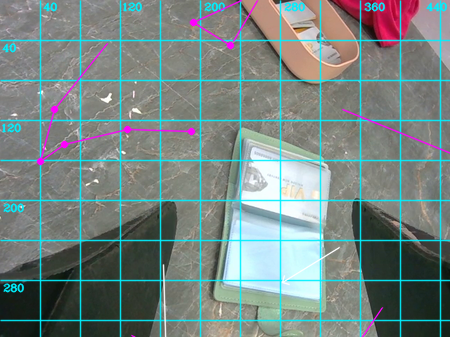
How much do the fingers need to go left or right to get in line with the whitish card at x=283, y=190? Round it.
right 2 centimetres

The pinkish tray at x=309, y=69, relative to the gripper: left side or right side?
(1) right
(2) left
(1)

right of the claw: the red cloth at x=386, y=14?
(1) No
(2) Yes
(2)

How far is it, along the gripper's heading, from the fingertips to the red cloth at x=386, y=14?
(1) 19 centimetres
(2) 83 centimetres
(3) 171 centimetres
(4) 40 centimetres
(4)

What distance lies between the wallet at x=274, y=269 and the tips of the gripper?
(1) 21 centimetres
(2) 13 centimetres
(2)

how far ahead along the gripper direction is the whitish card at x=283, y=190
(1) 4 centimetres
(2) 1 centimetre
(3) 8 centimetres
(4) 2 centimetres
(3)

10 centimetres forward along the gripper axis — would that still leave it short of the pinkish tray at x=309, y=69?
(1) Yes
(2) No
(1)

